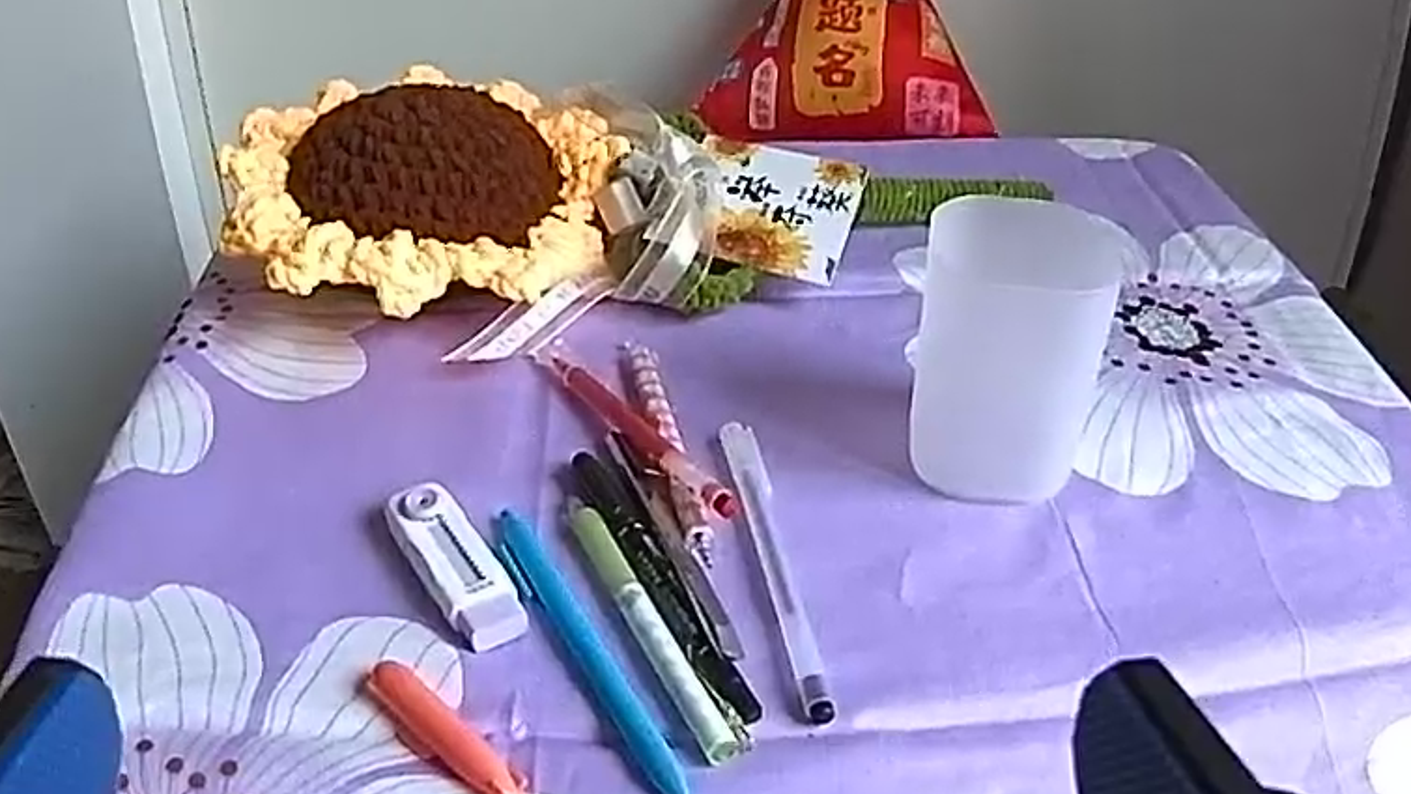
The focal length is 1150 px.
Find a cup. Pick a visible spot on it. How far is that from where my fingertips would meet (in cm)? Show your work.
Where the fingertips would meet: pixel (610, 641), depth ≈ 13.1 cm
Cup: pixel (983, 307), depth ≈ 37.0 cm
Ahead = object depth - fingertip depth = 37.0 - 13.1 = 23.9 cm
Right of the fingertips ≈ 12.4 cm
Down from the fingertips ≈ -4.7 cm
Straight-line distance = √(ahead² + right² + down²) = √(23.9² + 12.4² + (-4.7)²) = 27.3 cm
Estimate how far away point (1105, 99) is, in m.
0.882
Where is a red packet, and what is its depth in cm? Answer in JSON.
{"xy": [849, 53], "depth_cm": 71.4}
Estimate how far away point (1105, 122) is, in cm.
89.3
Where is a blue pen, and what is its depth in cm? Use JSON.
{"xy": [537, 576], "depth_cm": 38.3}
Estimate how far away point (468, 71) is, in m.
0.856
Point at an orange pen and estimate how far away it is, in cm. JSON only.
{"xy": [423, 720], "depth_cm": 32.9}
